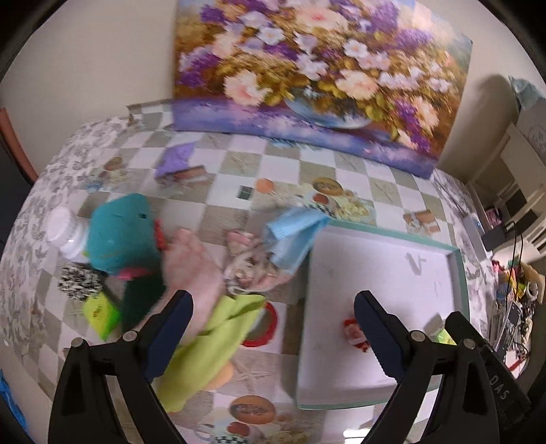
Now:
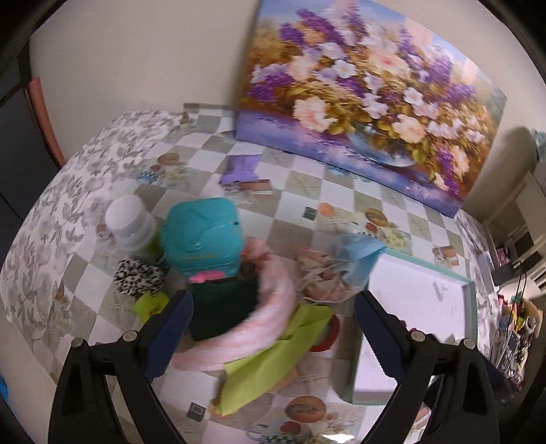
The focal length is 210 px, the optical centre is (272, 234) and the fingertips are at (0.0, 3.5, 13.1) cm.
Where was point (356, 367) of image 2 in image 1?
[300, 363]
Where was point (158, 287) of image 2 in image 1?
[97, 289]
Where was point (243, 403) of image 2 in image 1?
[183, 401]
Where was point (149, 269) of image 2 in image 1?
[83, 273]
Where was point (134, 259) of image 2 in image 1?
[73, 265]
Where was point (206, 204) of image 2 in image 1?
[120, 202]
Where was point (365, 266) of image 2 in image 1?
[297, 245]
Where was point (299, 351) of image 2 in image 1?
[227, 346]
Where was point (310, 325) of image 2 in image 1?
[239, 317]
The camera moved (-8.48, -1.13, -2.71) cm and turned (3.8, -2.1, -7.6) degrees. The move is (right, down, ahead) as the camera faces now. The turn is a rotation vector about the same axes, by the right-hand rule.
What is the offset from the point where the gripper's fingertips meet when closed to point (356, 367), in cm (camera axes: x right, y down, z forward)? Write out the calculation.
Match in image 1: (300, 363)
Lens distortion: too large to triangulate
Depth ≈ 19.8 cm
Right of the camera ≈ 10.1 cm
Down from the camera ≈ 15.8 cm
Offset = (right, down, depth) - fingertips = (10.1, 15.8, 19.8) - (0.0, 3.5, 13.1) = (10.1, 12.3, 6.7) cm
Between the fingers? no
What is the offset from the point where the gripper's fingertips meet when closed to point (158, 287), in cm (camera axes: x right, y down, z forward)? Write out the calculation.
Match in image 1: (97, 289)
Lens distortion: too large to triangulate
Depth ≈ 21.7 cm
Right of the camera ≈ -13.4 cm
Down from the camera ≈ 6.3 cm
Offset = (right, down, depth) - fingertips = (-13.4, 6.3, 21.7) - (0.0, 3.5, 13.1) = (-13.4, 2.8, 8.6) cm
Between the fingers? no
